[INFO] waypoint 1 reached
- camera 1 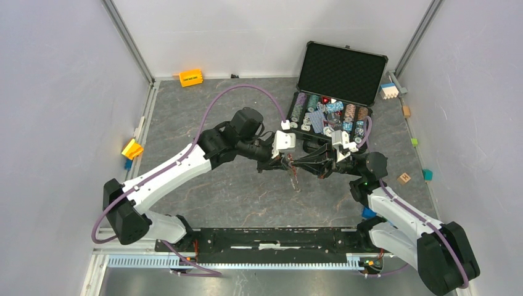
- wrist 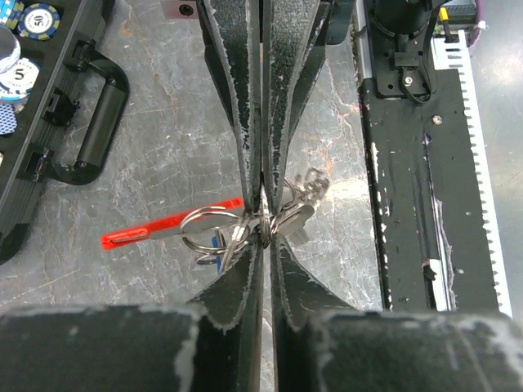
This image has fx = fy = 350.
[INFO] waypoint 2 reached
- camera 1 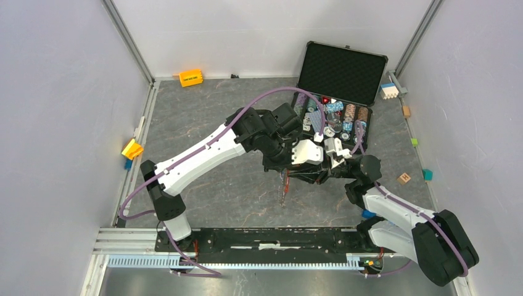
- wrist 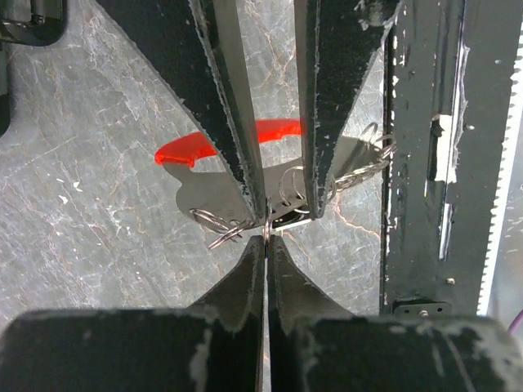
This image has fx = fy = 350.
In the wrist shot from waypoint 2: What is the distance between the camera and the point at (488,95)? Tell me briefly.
Approximately 13.1 inches.

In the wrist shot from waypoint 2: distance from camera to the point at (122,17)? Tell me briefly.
Close to 2.6 inches.

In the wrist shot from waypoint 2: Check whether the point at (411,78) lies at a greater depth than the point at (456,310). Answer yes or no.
no

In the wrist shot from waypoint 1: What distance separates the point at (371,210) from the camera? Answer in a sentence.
It's 15.0 inches away.

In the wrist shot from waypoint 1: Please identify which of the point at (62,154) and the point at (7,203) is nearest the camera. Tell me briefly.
Closer: the point at (7,203)

